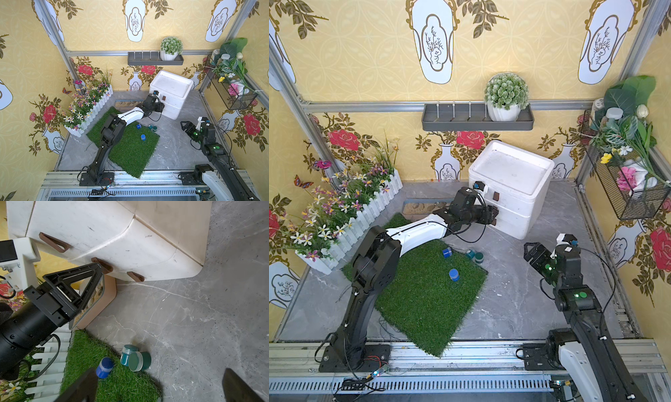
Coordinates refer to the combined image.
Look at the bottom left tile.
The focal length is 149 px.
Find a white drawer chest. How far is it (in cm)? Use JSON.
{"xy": [101, 216], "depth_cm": 15.2}
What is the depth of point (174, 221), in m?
0.210
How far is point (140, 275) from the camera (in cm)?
33.3
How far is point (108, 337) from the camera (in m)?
0.413
